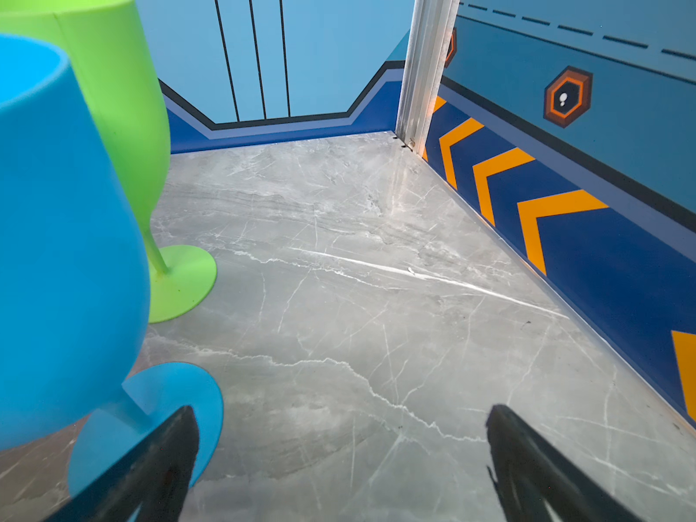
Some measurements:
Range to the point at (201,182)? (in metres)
0.327m
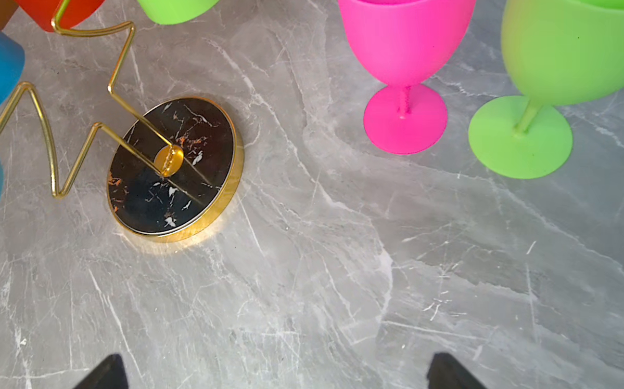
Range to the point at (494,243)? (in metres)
0.289m
